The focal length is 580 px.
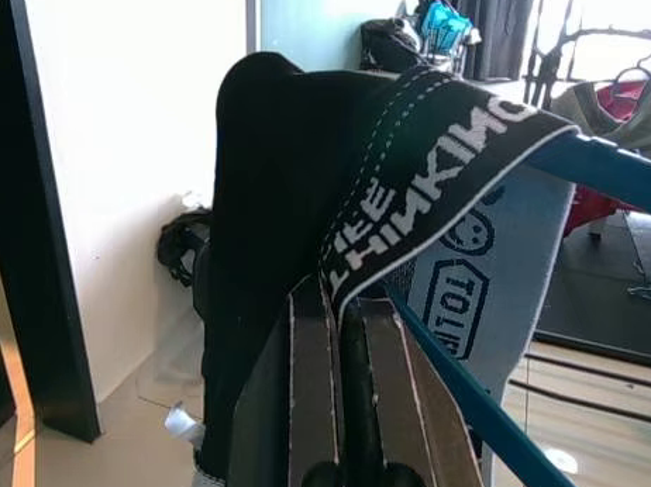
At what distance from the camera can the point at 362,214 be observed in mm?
101

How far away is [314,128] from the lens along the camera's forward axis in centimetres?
12.3

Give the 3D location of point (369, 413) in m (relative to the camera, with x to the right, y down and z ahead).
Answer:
(0.005, 0.021, 0.072)

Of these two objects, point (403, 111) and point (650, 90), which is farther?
point (650, 90)

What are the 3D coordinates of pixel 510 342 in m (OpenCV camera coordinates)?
(0.044, 0.024, 0.141)

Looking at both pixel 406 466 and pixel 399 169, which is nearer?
pixel 406 466

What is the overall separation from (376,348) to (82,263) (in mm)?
1065

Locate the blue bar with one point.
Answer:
(506, 448)

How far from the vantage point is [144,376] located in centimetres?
127.6

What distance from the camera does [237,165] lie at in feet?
0.448

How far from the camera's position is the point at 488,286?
135mm

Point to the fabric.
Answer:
(278, 216)

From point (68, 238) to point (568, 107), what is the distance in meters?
0.934

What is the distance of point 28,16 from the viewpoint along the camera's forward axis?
0.859 m

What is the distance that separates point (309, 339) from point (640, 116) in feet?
3.493

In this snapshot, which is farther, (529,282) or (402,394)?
(529,282)

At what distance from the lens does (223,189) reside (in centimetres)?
14.2

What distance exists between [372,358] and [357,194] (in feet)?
0.117

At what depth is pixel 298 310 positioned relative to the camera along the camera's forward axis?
8.4cm
